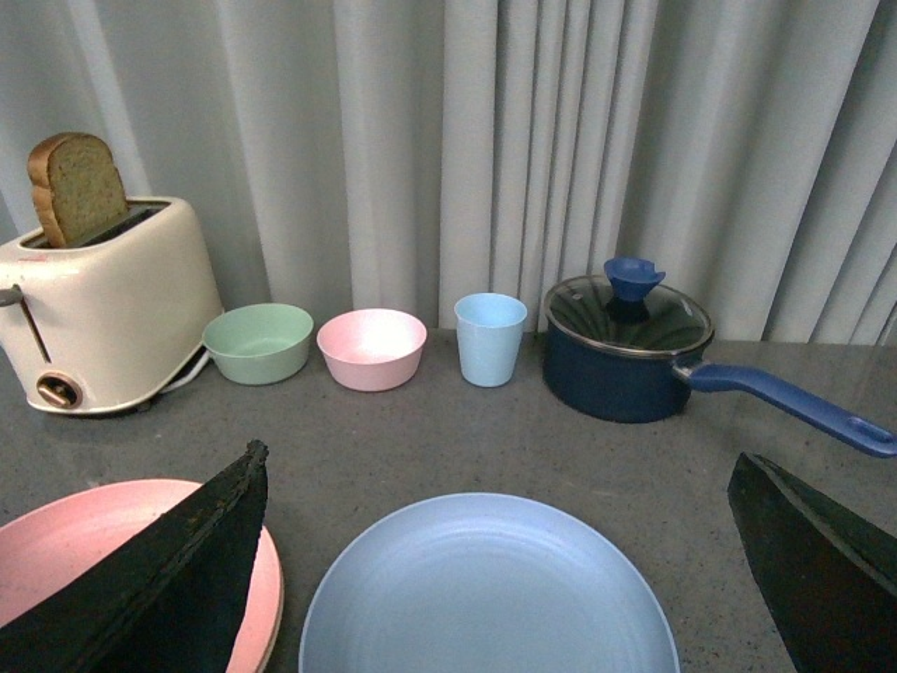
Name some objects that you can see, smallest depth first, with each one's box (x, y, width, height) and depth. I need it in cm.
pink plate: [0, 480, 283, 193], 38.6 cm
light blue plate: [299, 494, 381, 179], 38.8 cm
cream toaster: [0, 198, 223, 217], 48.9 cm
dark blue saucepan: [544, 258, 353, 199], 51.2 cm
bread slice: [28, 132, 101, 116], 52.5 cm
gray curtain: [0, 0, 897, 344], 61.3 cm
light blue cup: [454, 293, 73, 94], 62.8 cm
pink bowl: [317, 308, 110, 83], 64.7 cm
green bowl: [203, 303, 111, 83], 65.7 cm

